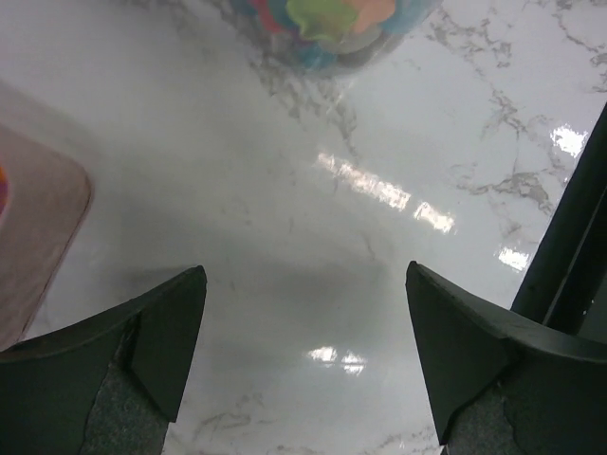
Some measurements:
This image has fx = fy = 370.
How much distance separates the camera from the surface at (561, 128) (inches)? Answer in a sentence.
The camera is separated from the surface at (561, 128) by 7.0 inches.
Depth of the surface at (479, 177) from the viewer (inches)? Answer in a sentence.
The surface at (479, 177) sits 6.8 inches from the camera.
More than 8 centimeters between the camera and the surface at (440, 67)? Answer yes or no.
yes
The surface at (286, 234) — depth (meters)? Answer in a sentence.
The distance from the camera to the surface at (286, 234) is 0.159 meters.
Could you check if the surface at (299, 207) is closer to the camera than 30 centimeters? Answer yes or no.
yes
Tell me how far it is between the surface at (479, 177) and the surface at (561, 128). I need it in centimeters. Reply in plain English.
Straight-line distance, the surface at (479, 177) to the surface at (561, 128): 5.0 centimeters.
